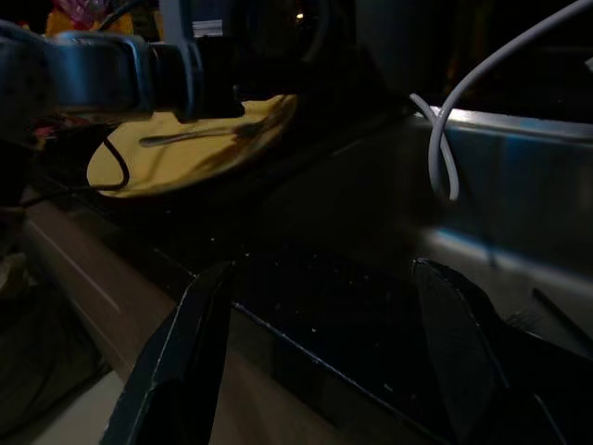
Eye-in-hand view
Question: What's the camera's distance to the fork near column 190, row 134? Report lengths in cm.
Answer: 36.3 cm.

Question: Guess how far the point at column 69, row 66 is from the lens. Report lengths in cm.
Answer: 23.3 cm.

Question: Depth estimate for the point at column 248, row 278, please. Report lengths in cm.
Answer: 21.3 cm.

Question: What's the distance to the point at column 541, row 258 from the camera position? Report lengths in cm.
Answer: 47.6 cm.

